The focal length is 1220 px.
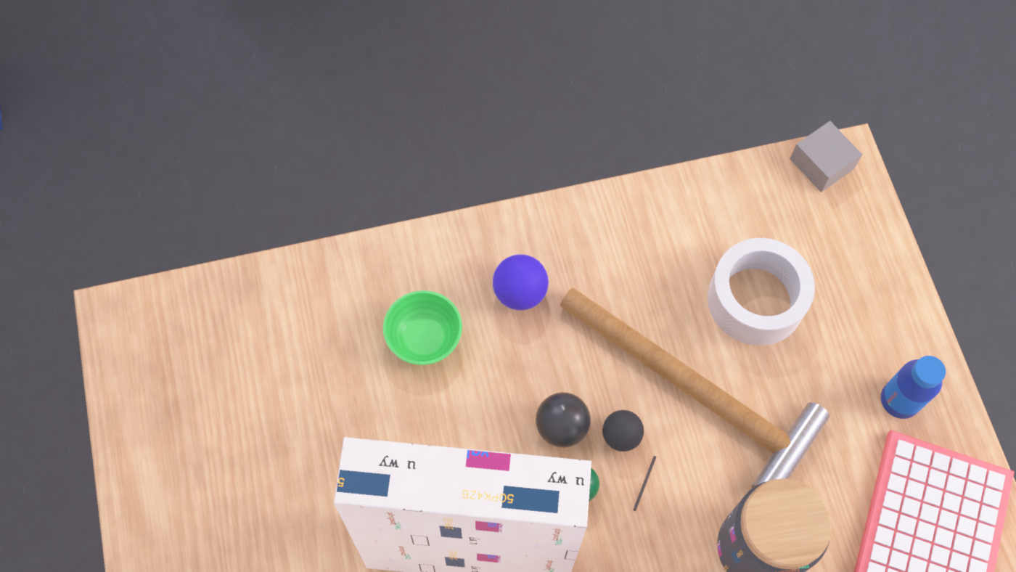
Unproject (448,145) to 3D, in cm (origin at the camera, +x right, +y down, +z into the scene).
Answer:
(-11.7, -27.8, 241.1)

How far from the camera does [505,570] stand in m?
1.156

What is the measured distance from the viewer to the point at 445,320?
1.315 metres

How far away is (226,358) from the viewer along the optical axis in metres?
1.304

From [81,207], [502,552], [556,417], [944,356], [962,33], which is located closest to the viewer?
[502,552]

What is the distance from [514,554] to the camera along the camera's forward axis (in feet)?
3.542

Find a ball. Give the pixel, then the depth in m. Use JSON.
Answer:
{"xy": [520, 282], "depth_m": 1.281}

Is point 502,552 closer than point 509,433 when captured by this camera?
Yes

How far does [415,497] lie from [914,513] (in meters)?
0.558

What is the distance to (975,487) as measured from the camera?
1.243 metres

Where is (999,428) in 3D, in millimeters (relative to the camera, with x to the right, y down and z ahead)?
(886, 257, 2198)

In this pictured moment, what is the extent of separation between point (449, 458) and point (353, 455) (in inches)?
3.01

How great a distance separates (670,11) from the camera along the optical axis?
100.17 inches

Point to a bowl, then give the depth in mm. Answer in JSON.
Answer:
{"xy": [422, 327], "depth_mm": 1317}

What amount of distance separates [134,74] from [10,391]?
0.688m

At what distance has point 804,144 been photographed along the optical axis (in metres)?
1.378

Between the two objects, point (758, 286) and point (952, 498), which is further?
point (758, 286)

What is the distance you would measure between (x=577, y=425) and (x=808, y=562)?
262 millimetres

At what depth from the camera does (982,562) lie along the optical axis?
1213 millimetres
